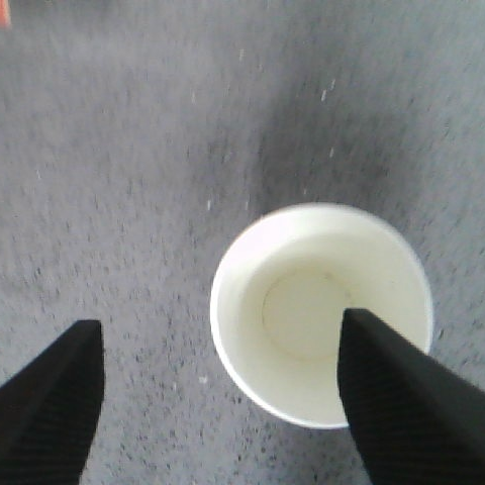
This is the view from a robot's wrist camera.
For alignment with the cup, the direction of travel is right.
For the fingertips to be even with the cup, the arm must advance 146 mm.
